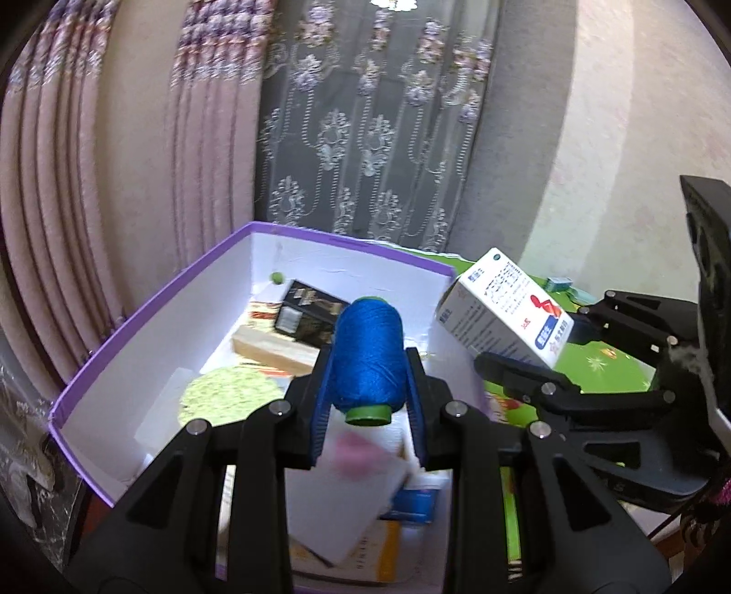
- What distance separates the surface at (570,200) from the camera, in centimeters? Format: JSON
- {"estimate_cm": 53.4}
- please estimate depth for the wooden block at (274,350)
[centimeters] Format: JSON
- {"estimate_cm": 24.2}
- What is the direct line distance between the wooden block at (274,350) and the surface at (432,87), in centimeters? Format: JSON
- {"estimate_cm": 92.3}
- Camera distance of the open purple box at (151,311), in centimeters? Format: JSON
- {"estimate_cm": 17.0}
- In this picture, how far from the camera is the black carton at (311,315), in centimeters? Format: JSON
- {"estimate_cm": 25.3}
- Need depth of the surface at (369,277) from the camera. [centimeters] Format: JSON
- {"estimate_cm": 33.7}
